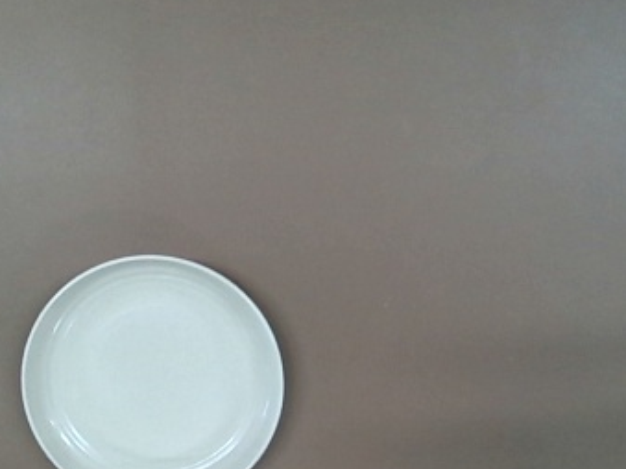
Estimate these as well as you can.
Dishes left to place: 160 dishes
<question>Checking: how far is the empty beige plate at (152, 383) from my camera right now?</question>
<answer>I'd estimate 54.2 centimeters.</answer>
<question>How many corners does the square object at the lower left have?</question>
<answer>None; the object is round.</answer>
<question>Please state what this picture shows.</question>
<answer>The picture shows an empty, pale round plate resting on a plain greyish-brown surface.</answer>
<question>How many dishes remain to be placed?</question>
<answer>160 dishes.</answer>
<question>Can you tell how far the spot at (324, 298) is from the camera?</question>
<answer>Around 55.4 centimeters.</answer>
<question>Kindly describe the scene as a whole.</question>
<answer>A pale, round plate with a raised rim lies at the lower left, its bottom edge cut off by the frame. The plate is empty, and the surrounding greyish-brown surface is otherwise bare.</answer>
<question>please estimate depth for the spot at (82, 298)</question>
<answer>52.7 centimeters from the camera.</answer>
